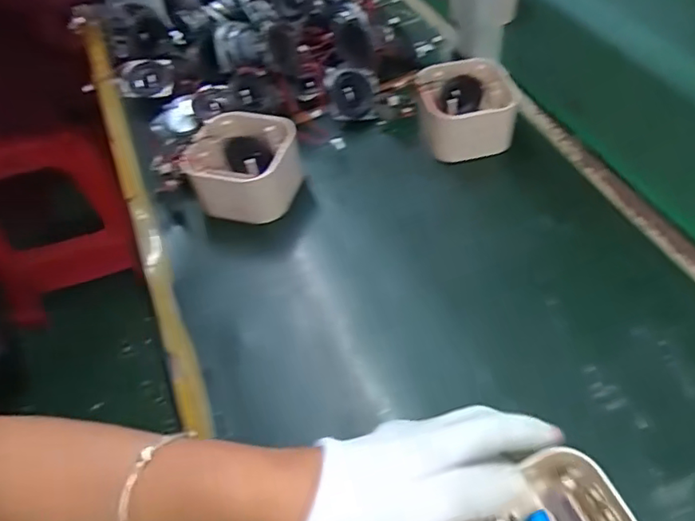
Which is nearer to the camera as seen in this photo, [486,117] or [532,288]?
[532,288]

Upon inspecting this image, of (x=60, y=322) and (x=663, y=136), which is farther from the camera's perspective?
(x=60, y=322)

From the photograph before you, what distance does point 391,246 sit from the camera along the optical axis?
492mm

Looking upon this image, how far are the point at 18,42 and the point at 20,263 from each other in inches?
17.41

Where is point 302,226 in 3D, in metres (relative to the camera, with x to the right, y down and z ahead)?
(-0.040, -0.033, 0.538)

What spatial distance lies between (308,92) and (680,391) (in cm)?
46.4

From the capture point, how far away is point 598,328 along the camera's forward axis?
0.429 meters

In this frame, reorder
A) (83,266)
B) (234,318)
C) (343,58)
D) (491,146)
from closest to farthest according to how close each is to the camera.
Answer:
(234,318) < (491,146) < (343,58) < (83,266)

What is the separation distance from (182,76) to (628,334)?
21.13 inches

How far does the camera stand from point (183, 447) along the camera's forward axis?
34.2 cm

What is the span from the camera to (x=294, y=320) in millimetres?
464

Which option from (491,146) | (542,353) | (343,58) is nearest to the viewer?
(542,353)

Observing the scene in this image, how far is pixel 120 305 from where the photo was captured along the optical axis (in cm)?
128.1

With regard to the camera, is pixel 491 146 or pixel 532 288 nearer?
pixel 532 288

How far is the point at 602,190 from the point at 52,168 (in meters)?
0.999

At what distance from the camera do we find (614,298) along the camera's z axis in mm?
444

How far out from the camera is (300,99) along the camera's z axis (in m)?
0.622

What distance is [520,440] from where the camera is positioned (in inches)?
12.93

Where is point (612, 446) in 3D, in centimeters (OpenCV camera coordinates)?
(18.4, 12.8, 38.0)

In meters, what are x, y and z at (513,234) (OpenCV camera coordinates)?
(0.150, -0.024, 0.490)

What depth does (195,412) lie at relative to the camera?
0.445 m

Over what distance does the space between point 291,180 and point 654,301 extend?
33.2cm

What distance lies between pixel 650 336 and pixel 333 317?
24.9 centimetres
